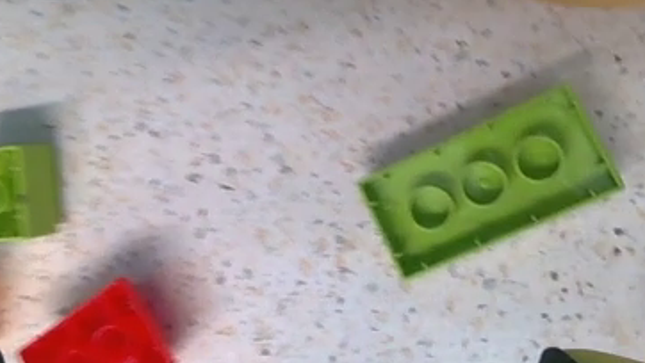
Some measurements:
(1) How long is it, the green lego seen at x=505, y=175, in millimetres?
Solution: Somewhere around 63 mm.
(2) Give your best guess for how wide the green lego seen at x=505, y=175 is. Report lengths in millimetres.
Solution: roughly 29 mm
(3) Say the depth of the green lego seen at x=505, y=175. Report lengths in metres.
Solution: The depth is 0.189 m.
